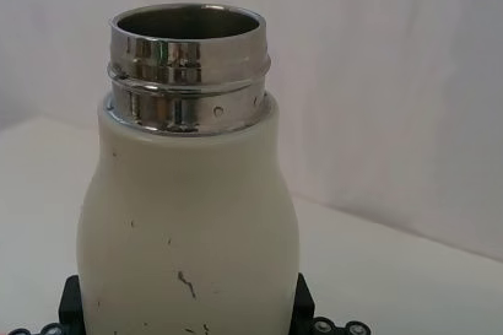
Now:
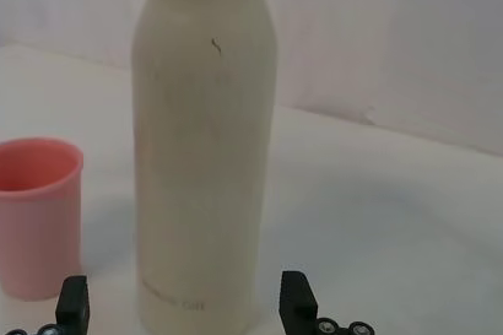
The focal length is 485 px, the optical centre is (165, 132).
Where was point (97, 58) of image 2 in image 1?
hidden
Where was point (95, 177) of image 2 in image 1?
hidden
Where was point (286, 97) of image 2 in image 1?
[319, 194]
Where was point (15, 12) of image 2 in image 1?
[37, 85]
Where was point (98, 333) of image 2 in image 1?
out of view
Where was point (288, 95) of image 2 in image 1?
[321, 191]
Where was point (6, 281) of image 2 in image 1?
out of view
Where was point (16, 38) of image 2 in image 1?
[40, 110]
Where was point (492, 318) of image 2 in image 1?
out of view
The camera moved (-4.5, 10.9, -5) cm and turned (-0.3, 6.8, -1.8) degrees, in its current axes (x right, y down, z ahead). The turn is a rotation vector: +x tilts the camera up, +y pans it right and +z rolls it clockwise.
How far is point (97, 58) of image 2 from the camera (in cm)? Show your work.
Match in image 1: hidden, so can't triangulate
Estimated depth ≈ 72.5 cm
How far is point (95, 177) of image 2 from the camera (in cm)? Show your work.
Match in image 1: hidden, so can't triangulate
Estimated depth ≈ 43.6 cm
